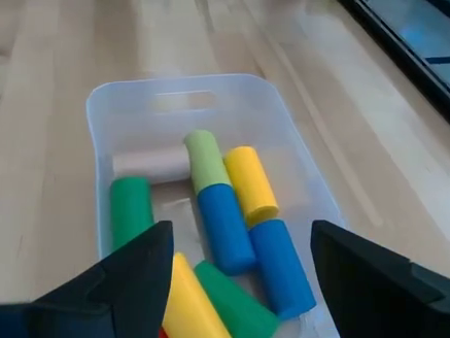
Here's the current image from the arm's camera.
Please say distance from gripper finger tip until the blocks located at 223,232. about 125 mm
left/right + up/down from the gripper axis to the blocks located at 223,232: left 1 mm; down 55 mm
